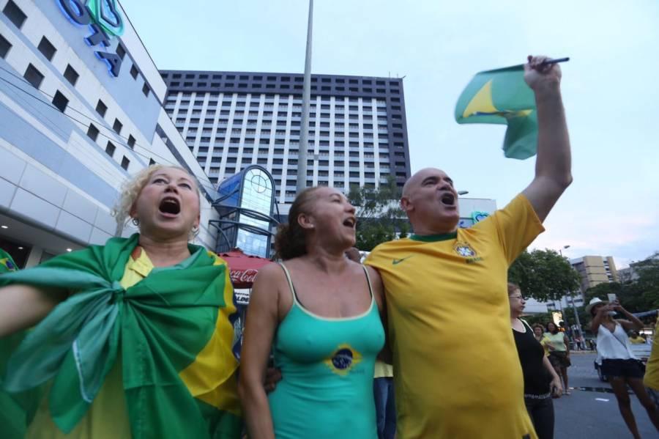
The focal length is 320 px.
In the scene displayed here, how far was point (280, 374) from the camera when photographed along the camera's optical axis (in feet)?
4.31

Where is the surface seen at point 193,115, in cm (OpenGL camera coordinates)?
(-2595, 1986, -6172)

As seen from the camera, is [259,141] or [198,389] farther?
[259,141]

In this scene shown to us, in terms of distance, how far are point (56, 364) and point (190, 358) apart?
441 millimetres

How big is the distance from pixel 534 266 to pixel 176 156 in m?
28.8

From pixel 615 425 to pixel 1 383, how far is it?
7.23 m

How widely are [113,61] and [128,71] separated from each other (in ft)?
6.40

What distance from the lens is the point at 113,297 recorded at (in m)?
1.27

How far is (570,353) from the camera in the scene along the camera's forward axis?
26.9m

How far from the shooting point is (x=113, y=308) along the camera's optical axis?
1228 millimetres

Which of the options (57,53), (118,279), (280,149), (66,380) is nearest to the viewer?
(66,380)

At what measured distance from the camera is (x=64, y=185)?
1166cm

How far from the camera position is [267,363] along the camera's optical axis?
1372mm

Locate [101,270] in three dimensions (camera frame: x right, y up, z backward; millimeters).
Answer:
(-934, -207, -1323)

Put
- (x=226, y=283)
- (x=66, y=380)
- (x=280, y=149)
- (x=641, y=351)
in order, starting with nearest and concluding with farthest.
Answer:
(x=66, y=380) → (x=226, y=283) → (x=641, y=351) → (x=280, y=149)

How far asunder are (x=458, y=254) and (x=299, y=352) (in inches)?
36.0

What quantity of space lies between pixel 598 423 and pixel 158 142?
2263 cm

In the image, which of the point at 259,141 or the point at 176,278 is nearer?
the point at 176,278

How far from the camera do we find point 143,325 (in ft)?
4.09

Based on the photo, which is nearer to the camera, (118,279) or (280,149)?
(118,279)

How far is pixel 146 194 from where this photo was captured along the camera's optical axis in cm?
165

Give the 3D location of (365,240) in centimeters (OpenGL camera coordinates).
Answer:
(203, -119, -1808)

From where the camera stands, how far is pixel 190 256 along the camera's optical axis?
160 centimetres
